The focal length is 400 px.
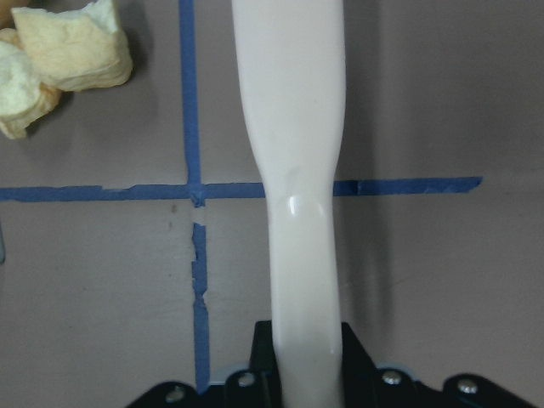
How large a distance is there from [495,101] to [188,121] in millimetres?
196

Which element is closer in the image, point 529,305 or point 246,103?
point 246,103

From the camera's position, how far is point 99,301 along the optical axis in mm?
265

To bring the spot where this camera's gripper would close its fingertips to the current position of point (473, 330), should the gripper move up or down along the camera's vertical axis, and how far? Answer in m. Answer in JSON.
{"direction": "down", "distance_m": 0.024}

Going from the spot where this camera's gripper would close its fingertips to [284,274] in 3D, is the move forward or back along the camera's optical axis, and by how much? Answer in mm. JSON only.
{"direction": "back", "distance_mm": 29}

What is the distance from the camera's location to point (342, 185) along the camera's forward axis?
0.26 meters

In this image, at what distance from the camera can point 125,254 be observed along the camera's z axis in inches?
10.34

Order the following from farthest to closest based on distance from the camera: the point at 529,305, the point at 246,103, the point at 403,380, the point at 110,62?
the point at 529,305
the point at 110,62
the point at 246,103
the point at 403,380

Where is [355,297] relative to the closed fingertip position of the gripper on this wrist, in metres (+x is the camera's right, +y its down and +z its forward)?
(0.041, 0.003, 0.097)

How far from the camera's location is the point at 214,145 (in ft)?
0.84

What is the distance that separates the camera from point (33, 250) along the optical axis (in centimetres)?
26.5

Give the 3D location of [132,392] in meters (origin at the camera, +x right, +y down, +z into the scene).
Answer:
(-0.095, 0.127, 0.266)

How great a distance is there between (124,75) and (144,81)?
1.3 centimetres

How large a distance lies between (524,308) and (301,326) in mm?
198

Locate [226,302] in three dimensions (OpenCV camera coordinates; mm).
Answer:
(-31, 65, 261)

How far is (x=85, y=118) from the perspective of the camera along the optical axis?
10.23 inches

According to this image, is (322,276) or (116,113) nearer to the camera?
(322,276)

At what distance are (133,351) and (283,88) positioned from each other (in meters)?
0.21

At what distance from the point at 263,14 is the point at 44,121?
0.648 feet

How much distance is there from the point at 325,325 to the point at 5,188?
0.24 meters

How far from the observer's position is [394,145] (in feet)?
0.83

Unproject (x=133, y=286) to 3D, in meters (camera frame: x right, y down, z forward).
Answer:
(-0.094, 0.055, 0.263)

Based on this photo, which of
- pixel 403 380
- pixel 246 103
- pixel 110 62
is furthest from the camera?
pixel 110 62

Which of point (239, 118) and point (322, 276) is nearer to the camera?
point (322, 276)

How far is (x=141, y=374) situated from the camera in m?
0.27

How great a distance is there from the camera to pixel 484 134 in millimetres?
250

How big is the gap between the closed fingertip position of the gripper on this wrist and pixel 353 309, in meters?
0.11
